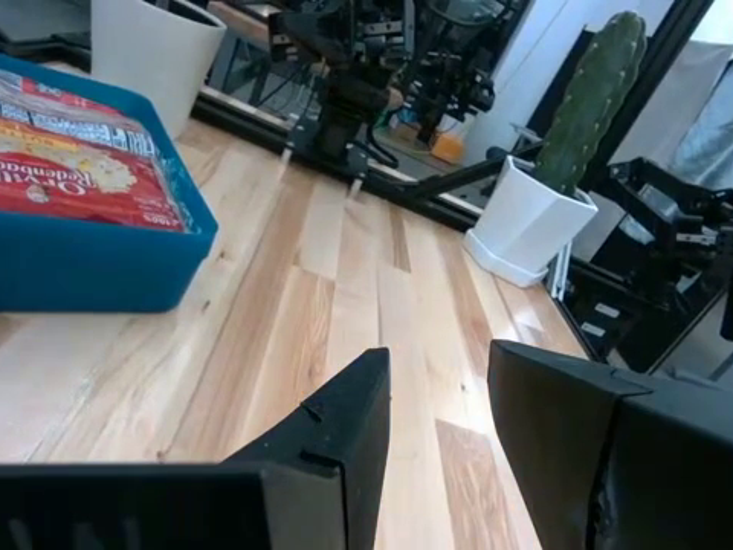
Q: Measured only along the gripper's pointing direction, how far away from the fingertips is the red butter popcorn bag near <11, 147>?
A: Looks like 0.203 meters.
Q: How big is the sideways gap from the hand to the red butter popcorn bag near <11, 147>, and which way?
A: That's 0.236 meters to the left.
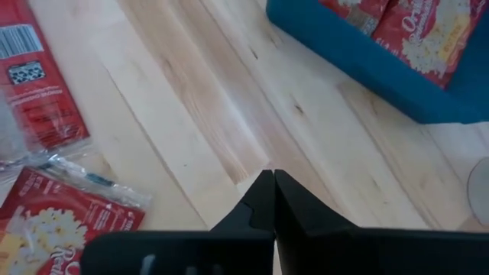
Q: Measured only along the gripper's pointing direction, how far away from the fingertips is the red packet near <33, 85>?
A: Looks like 0.124 meters.
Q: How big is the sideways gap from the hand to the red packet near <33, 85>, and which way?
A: That's 0.202 meters to the left.
